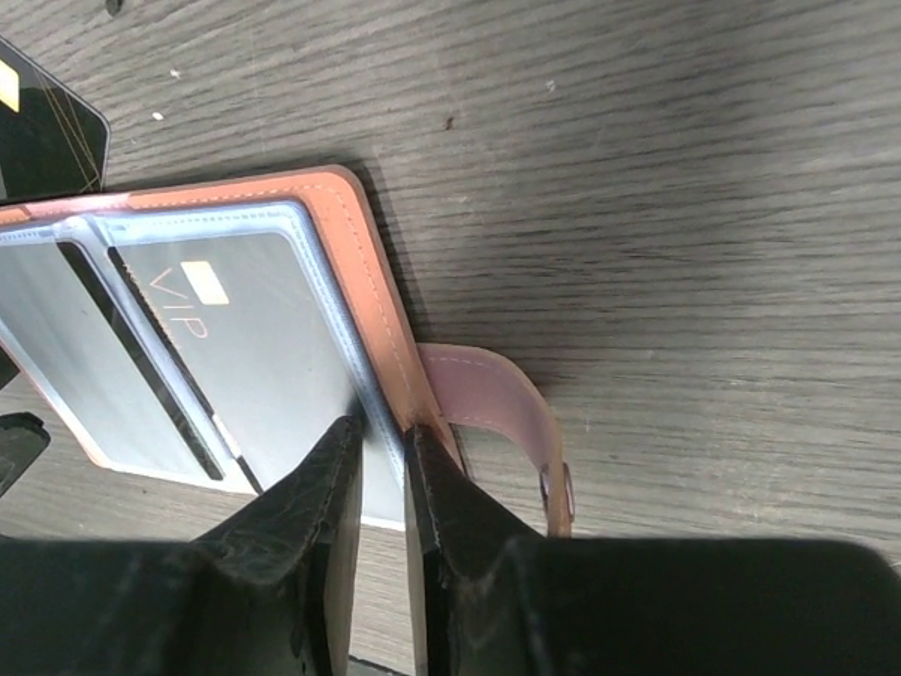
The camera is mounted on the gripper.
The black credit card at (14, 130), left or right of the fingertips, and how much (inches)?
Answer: Left 3.4 inches.
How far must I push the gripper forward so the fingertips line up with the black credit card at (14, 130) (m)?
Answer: Approx. 0.055 metres.
